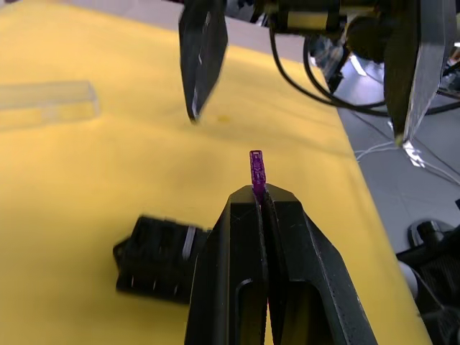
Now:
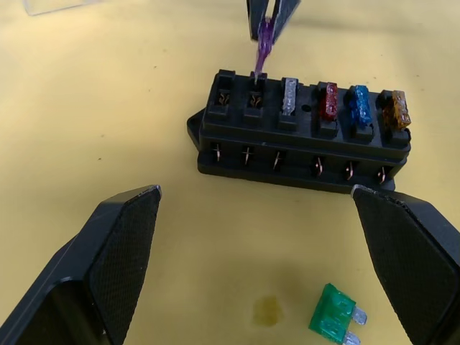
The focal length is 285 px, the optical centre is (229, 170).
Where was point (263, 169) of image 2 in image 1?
[166, 294]
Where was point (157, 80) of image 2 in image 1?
[95, 203]
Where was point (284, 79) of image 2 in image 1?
[187, 227]
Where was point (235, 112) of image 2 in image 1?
[148, 251]
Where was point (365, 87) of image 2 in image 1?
hidden
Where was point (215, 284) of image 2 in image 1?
out of view
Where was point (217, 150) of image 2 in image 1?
[132, 278]
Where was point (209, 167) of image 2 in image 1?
[124, 290]
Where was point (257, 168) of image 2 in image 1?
[162, 292]
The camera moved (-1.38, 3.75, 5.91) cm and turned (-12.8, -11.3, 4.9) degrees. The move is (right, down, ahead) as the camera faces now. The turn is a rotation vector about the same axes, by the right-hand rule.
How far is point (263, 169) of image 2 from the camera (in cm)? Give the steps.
In image 1: (166, 294)
Lens distortion: small
With the camera's turn undone = (166, 294) rotated by (12.8, 11.3, -4.9) degrees = (233, 224)
Parallax in y = 224 - 169 = 55 px
Pixels from centre = 224 - 170 = 54 px
Depth = (focal length × move down - pixels from centre × move ahead) / parallax = (285 × 3.75 - 54 × 5.91) / 55 = (1068.75 - 319.14) / 55 = 749.61 / 55 = 13.6 cm
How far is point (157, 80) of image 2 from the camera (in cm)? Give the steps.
In image 1: (95, 203)
Lens distortion: small
With the camera's turn undone = (95, 203) rotated by (12.8, 11.3, -4.9) degrees = (159, 147)
Parallax in y = 147 - 80 = 67 px
Pixels from centre = 147 - 170 = -23 px
Depth = (focal length × move down - pixels from centre × move ahead) / parallax = (285 × 3.75 - (-23) × 5.91) / 67 = (1068.75 - (-135.93)) / 67 = 1204.68 / 67 = 18.0 cm
